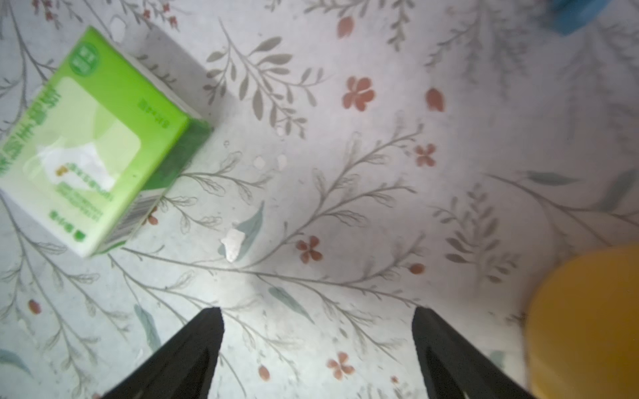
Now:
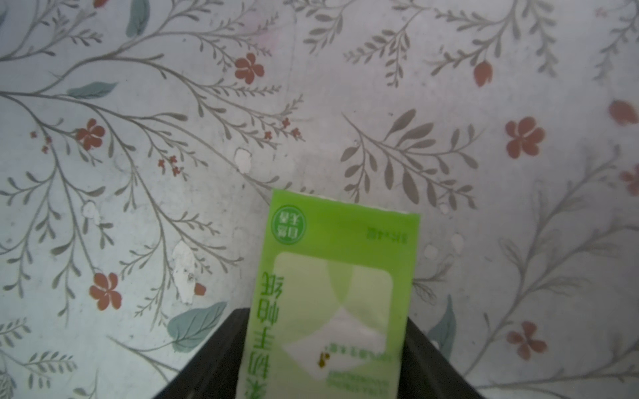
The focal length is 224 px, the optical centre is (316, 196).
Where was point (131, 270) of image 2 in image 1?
out of view
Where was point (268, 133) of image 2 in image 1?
[147, 11]
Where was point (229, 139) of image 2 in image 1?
[108, 3]
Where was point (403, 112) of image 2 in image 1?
[271, 37]
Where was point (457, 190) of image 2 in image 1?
[294, 119]
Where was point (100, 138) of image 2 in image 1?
out of view
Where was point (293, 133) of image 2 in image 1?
[170, 20]
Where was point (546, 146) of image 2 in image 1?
[372, 107]
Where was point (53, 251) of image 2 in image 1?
out of view
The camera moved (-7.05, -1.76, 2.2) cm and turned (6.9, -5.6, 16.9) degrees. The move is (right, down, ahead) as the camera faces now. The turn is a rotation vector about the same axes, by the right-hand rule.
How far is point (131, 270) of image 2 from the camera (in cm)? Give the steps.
In image 1: out of view, so can't triangulate
Estimated depth ~ 11.2 cm
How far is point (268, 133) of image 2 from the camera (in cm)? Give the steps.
In image 1: (147, 11)
Lens distortion: small, but non-square pixels can throw off triangulation
Estimated depth ~ 10.9 cm
